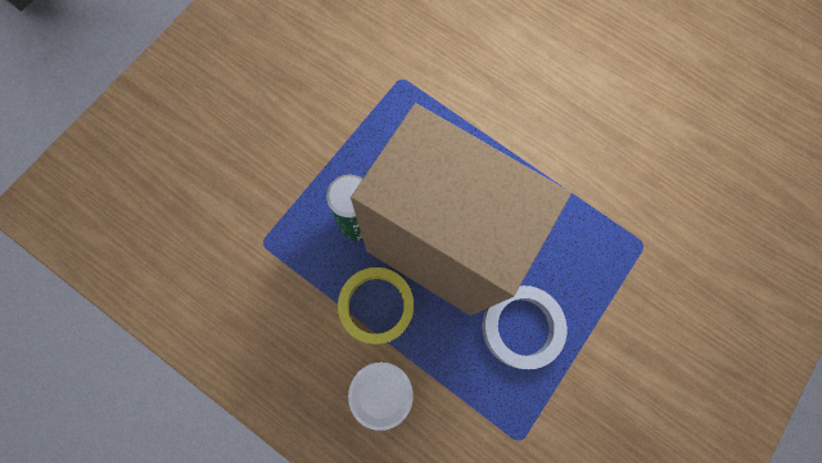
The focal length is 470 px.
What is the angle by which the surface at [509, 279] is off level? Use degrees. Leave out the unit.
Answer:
0
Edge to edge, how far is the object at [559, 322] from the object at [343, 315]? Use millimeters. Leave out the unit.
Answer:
98
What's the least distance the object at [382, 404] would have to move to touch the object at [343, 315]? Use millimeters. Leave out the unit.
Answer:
24
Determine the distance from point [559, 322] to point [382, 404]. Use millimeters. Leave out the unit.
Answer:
260
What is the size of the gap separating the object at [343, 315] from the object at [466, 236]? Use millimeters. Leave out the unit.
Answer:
7
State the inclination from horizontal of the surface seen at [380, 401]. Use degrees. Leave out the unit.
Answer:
0
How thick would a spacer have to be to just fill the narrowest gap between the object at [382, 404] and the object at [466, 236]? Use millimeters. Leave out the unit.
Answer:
110
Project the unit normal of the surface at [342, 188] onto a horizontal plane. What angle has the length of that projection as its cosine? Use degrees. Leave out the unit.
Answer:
89
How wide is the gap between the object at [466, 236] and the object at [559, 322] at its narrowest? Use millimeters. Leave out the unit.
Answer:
14
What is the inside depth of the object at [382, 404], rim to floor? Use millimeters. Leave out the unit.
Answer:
12
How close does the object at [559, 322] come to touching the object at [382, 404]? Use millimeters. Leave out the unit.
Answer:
116
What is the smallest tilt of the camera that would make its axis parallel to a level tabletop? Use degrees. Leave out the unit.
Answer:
76
